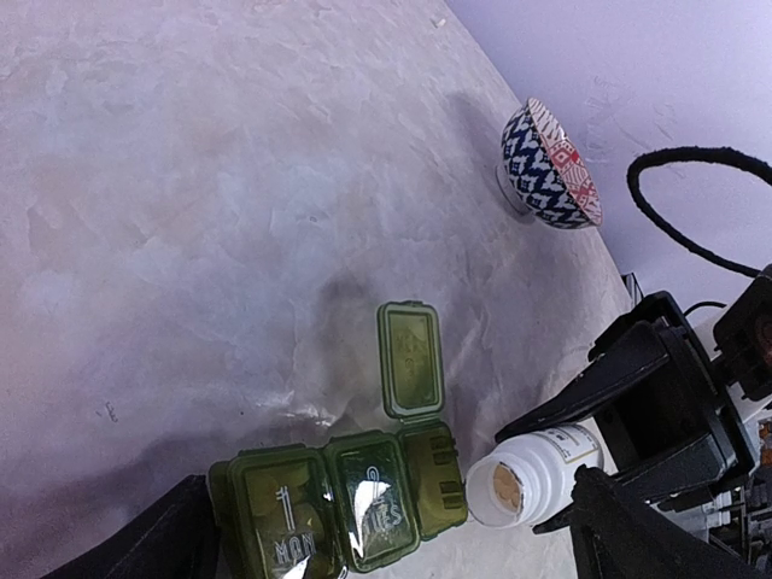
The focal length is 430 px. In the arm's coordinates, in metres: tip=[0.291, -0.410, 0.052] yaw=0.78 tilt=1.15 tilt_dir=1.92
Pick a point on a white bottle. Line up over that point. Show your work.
White bottle: at (521, 485)
Going straight down, the gripper lands at: (343, 502)
Offset right in the image ≈ 0.047 m
Offset up in the image ≈ 0.003 m
Image right, in the arm's axes = (cos(yaw), sin(yaw)) = (cos(0.78), sin(0.78)) = (0.711, 0.703)
Image up, in the arm's axes = (-sin(yaw), cos(yaw)) = (-0.703, 0.711)
Move = offset right × image right + offset up × image up = 0.047 × (0.711, 0.703) + 0.003 × (-0.703, 0.711) = (0.031, 0.035) m
New position = tip + move = (0.291, -0.410) + (0.031, 0.035) = (0.322, -0.375) m
Distance to move = √(0.031² + 0.035²) = 0.047 m
Lined up before the move (within 0.02 m)? 0.047 ≥ 0.02, so no
